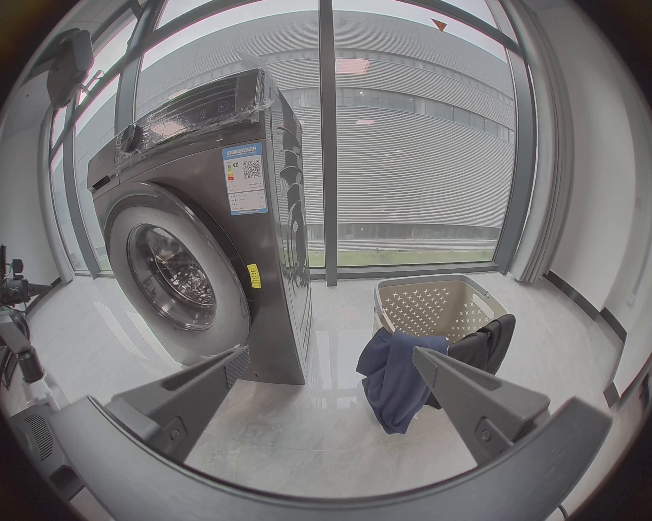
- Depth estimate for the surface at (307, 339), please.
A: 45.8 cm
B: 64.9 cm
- B: 64.9 cm
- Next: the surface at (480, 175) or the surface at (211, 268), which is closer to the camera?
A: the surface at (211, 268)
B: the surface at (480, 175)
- A: the surface at (211, 268)
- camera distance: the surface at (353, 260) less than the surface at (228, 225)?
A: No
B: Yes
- A: No
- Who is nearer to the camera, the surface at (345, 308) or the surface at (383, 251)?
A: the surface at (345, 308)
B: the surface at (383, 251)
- A: the surface at (345, 308)
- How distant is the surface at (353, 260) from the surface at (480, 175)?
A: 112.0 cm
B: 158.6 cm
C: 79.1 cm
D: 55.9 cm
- A: 112.0 cm
